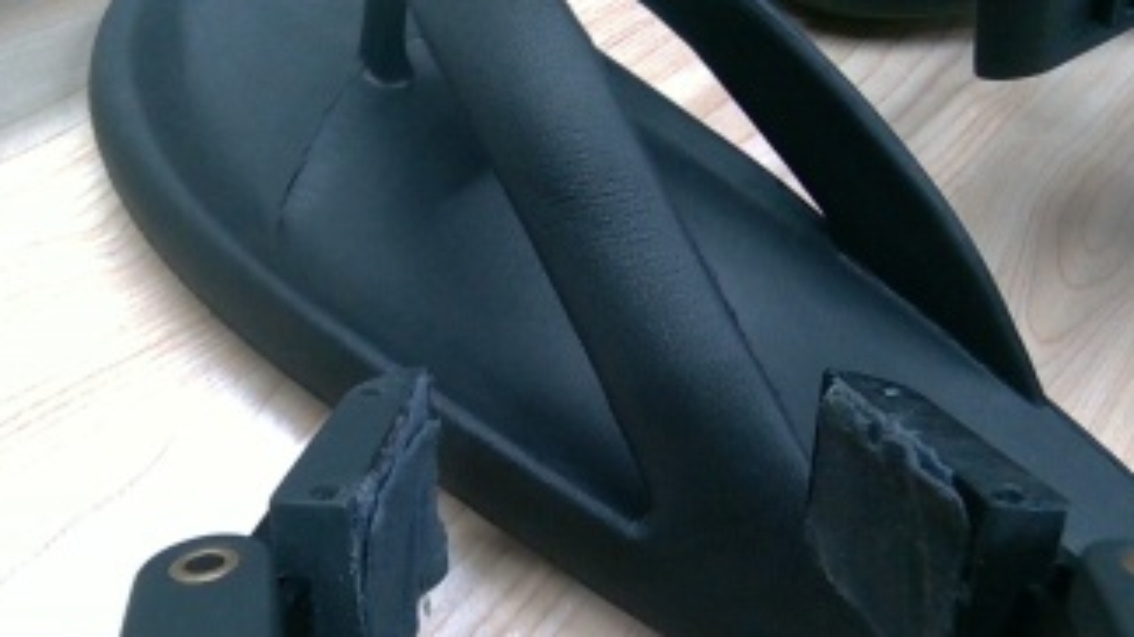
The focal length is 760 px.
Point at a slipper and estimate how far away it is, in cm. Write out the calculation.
Location: (439, 201)
Endpoints: (495, 523), (828, 64)
Size in pixels = √((828 - 495)² + (523 - 64)²) = 567 px
Actual size ≈ 11.3 cm
Depth = focal length × actual size / size in pixels = 760 × 11.3 / 567 = 15.1 cm
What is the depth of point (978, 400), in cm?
16.8
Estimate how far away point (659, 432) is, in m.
0.12
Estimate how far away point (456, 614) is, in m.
0.14
